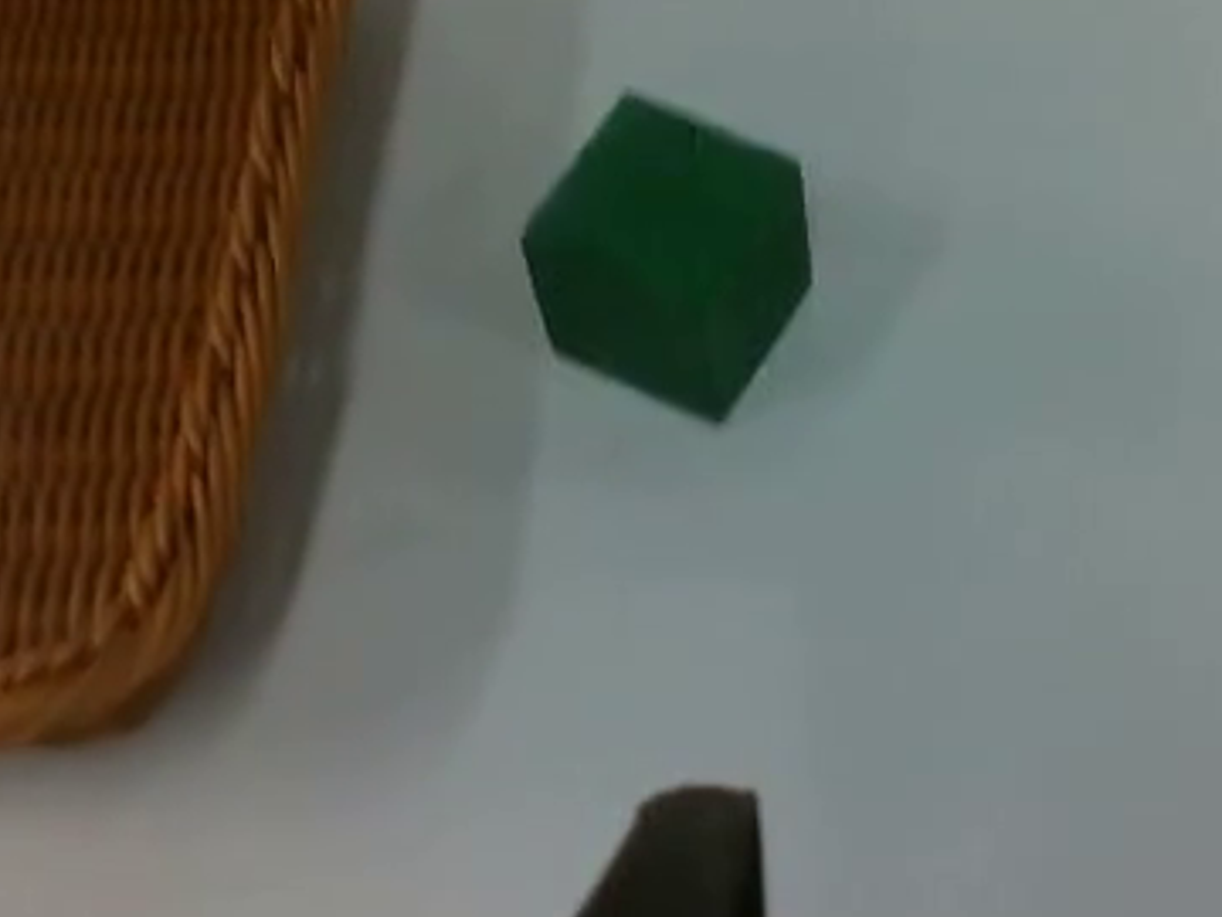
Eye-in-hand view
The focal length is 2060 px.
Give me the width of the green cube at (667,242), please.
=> Roughly 0.066 metres.
